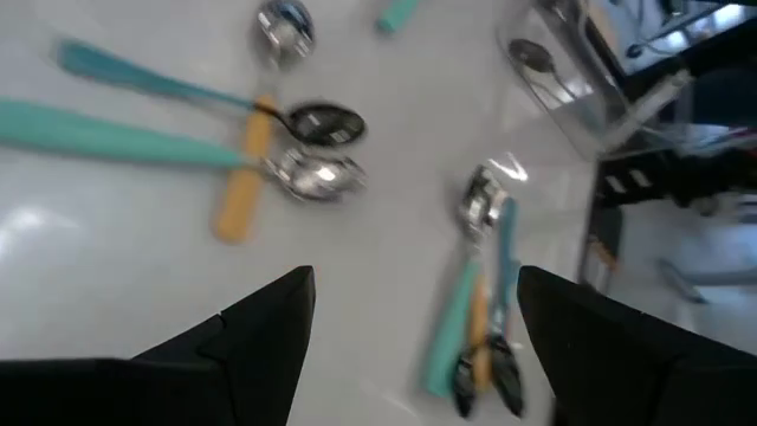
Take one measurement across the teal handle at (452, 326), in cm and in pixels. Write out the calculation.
True span ≈ 12.2 cm
Opposite edges: (434, 394), (471, 258)
Span in pixels = √((471 - 434)² + (394 - 258)²) = 141 px
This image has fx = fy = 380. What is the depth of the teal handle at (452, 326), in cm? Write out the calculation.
Depth = focal length · true span / span in pixels = 380 · 12.2 / 141 = 32.9 cm
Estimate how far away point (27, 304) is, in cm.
17.8
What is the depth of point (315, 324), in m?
0.26
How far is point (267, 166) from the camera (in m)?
0.25
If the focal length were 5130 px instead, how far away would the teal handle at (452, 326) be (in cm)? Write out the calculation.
Depth = focal length · true span / span in pixels = 5130 · 12.2 / 141 = 443.9 cm
